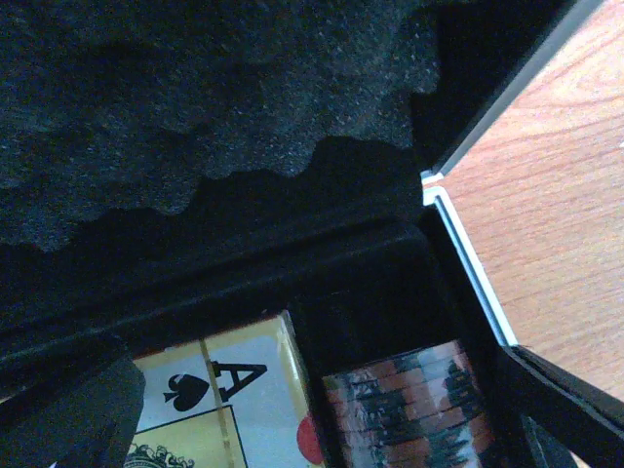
wrist-cam vertical offset from the tool axis to the case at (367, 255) = Up: 2.2 cm
the case forward separation from the fingertips along the gripper's axis = 1.9 cm
side offset from the jaws to the case = Right: 1.3 cm
